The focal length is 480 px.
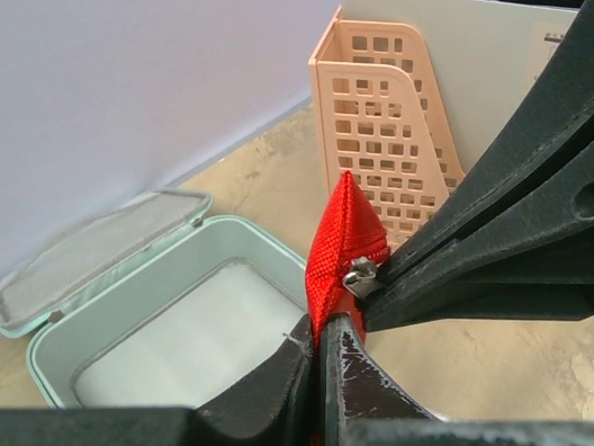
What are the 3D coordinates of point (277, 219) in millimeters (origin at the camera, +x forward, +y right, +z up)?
(675, -25, 5)

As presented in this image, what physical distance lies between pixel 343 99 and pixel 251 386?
36.2cm

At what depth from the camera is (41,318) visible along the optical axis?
488mm

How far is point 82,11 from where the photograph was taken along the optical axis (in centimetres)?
57.8

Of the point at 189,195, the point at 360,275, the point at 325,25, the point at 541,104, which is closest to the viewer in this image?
the point at 541,104

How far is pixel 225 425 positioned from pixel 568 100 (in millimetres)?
106

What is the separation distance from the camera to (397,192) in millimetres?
479

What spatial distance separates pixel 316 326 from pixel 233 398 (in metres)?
0.047

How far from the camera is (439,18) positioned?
420 mm

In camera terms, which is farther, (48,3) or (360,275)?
(48,3)

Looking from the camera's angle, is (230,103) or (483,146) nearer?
(483,146)

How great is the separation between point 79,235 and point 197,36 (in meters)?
0.308

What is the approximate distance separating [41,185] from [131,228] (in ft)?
0.424

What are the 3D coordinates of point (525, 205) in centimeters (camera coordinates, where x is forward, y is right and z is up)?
(11.9, 5.9, 0.5)

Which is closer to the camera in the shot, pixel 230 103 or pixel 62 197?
pixel 62 197

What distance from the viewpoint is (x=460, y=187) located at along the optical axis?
0.136m

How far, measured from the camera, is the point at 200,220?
567mm

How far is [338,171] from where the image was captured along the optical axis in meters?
0.481

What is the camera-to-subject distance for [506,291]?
0.154 metres

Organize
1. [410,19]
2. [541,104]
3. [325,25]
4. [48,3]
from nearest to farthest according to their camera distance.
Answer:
[541,104] → [410,19] → [48,3] → [325,25]

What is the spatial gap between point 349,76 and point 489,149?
0.291m

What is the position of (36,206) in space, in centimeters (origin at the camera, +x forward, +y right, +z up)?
(64.2, -32.2, 1.9)

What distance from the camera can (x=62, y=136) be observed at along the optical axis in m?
0.625
